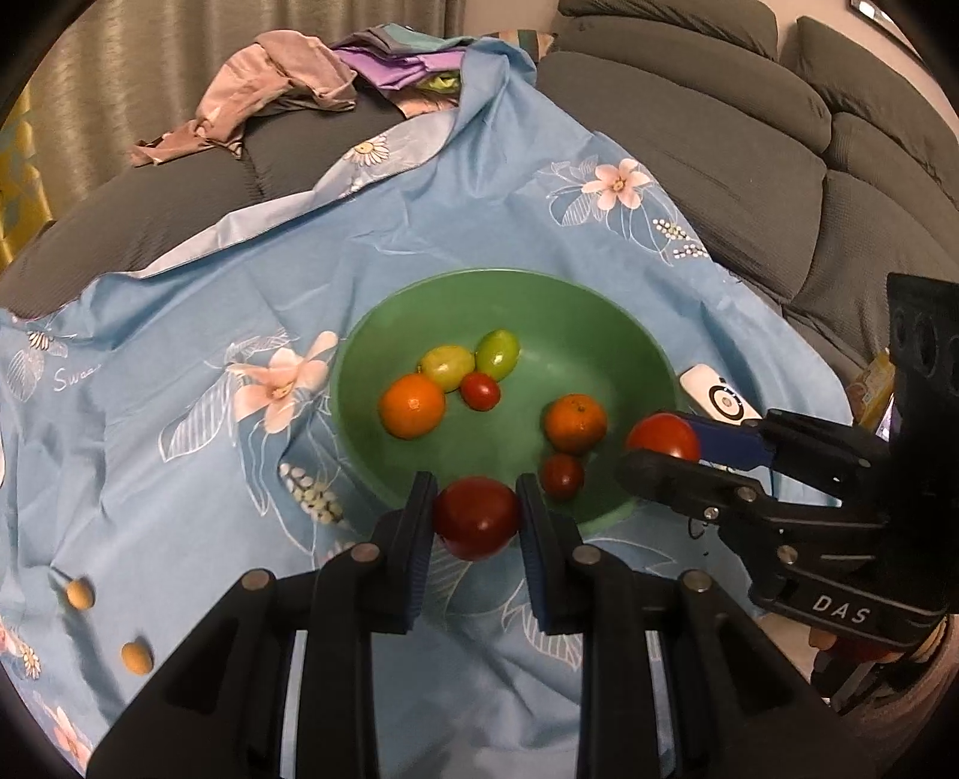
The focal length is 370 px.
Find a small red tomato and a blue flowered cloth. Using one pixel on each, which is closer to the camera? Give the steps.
Small red tomato: pixel (480, 393), depth ≈ 26.7 cm
Blue flowered cloth: pixel (171, 450), depth ≈ 21.0 cm
Depths: 21.0 < 26.7
Closer to the camera: blue flowered cloth
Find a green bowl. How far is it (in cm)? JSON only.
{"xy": [581, 342], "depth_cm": 28.2}
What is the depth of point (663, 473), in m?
0.112
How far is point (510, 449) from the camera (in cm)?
25.7
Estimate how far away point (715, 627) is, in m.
0.049
